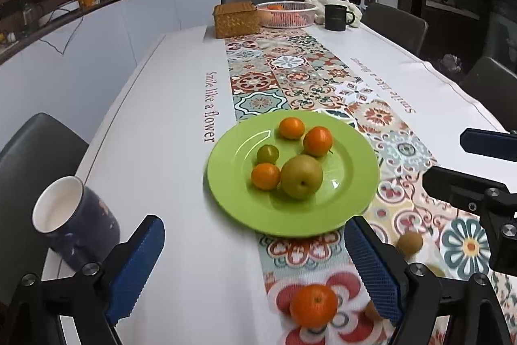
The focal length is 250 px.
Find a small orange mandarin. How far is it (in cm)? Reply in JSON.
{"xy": [265, 175], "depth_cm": 28.0}
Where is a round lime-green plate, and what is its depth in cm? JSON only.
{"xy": [354, 196], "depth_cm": 26.4}
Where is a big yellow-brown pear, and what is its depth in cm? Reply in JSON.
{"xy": [302, 177], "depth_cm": 25.9}
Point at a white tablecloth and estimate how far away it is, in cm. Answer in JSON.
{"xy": [160, 135], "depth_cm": 41.2}
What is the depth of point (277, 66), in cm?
58.0
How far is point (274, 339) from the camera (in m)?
0.17
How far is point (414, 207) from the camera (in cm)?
25.8
